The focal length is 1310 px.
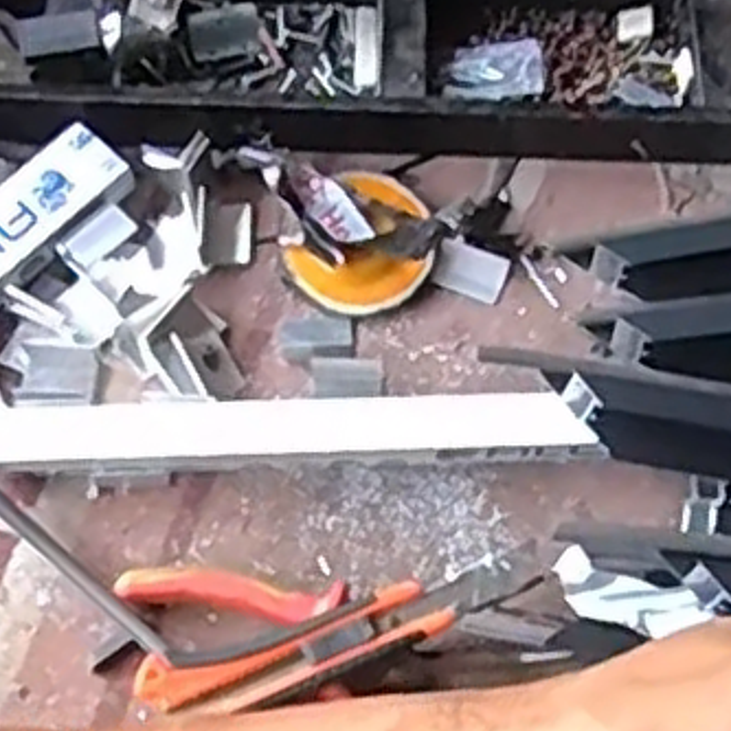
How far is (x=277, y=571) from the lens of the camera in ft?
2.032

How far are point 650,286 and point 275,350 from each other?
193 millimetres

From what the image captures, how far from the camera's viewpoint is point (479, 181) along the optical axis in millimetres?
703

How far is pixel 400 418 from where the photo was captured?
0.635 metres

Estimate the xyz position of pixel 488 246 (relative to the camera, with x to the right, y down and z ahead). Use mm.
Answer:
(64, -62, 681)

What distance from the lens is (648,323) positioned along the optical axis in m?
0.648

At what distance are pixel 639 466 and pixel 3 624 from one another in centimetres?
30.7

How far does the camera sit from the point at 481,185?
0.700m

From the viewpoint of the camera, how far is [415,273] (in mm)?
669

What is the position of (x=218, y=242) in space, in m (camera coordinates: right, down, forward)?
(-0.076, -0.064, 0.677)

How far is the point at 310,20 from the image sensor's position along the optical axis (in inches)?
28.87

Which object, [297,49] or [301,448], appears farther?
[297,49]

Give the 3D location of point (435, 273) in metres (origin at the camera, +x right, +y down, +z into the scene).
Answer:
(0.036, -0.048, 0.675)

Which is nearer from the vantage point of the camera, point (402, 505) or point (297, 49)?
point (402, 505)

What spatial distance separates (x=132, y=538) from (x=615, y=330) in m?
0.255

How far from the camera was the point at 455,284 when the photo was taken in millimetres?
676

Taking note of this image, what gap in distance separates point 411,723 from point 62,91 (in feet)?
1.611

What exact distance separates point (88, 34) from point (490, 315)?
0.253 m

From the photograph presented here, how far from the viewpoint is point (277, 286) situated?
67.7cm

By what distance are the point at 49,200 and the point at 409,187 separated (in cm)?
18.8

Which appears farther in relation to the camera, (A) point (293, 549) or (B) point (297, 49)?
(B) point (297, 49)
